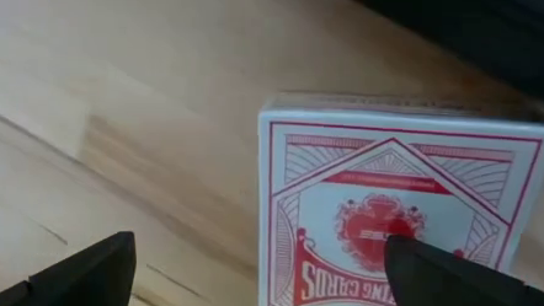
The card box at x=361, y=229 sits 121 mm from the camera.
Along the camera's viewing axis, point x=150, y=266 is 163 mm out.
Straight-line distance, point x=485, y=15 to the card box at x=361, y=229: 62 mm.
Point x=364, y=128 sits 107 mm from the camera.
Ranking point x=468, y=92 and point x=33, y=154 by depth, the farther comes out as point x=33, y=154.
The nearer to the camera, of point x=102, y=20 and point x=485, y=15, is point x=485, y=15.
